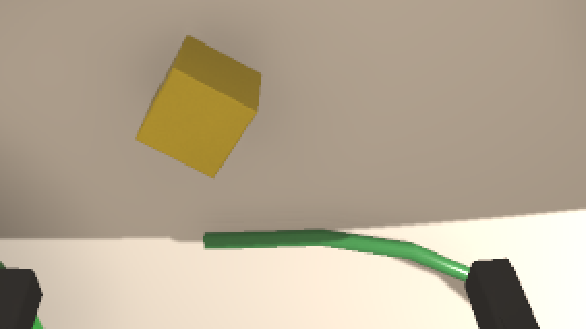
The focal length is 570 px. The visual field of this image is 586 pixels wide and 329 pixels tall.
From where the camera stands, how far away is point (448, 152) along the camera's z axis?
181 millimetres

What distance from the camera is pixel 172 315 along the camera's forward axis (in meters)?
0.224

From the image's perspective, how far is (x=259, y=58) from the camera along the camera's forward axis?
163 mm

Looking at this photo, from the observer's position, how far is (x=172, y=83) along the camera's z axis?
5.54 inches

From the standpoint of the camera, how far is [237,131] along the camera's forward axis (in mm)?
148

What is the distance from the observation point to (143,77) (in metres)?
0.166

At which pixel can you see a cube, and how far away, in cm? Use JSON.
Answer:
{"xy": [201, 108], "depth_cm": 14.5}

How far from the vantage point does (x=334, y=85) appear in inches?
6.62

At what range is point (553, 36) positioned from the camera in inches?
6.25
